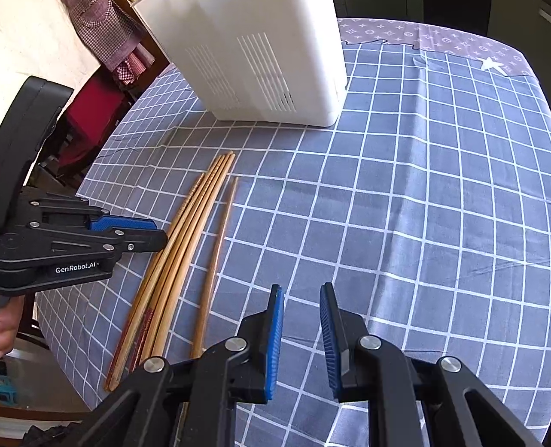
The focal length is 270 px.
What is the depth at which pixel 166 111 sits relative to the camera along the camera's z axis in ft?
1.049

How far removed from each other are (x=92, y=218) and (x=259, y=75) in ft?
0.546

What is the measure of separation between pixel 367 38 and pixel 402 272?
29.0 cm

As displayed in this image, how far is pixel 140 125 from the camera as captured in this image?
0.334m

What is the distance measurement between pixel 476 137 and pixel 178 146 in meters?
0.289

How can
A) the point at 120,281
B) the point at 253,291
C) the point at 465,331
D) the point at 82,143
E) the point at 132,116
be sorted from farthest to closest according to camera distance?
the point at 82,143, the point at 132,116, the point at 120,281, the point at 253,291, the point at 465,331

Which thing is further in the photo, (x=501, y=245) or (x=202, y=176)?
(x=202, y=176)

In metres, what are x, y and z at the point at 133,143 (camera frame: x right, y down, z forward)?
(-0.198, -0.110, 0.316)

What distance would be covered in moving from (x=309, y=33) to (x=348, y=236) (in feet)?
0.434

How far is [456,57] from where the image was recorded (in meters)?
0.204

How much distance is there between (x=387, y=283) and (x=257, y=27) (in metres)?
0.179

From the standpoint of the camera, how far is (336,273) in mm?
158

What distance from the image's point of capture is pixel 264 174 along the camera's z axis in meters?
0.209

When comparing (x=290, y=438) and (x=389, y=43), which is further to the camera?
(x=389, y=43)

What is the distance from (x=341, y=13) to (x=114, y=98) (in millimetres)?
1451

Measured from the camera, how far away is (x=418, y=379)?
0.196 ft

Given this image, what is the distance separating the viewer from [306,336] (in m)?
0.148

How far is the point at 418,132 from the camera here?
18.0cm

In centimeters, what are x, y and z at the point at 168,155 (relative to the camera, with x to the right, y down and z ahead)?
(-11.8, -7.5, 26.8)

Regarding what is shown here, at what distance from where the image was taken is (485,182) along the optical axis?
145 mm

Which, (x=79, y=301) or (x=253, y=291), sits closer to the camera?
(x=253, y=291)

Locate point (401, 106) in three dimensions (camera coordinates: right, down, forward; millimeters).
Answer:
(107, -103, 195)

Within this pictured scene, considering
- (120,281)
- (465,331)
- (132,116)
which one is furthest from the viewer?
(132,116)
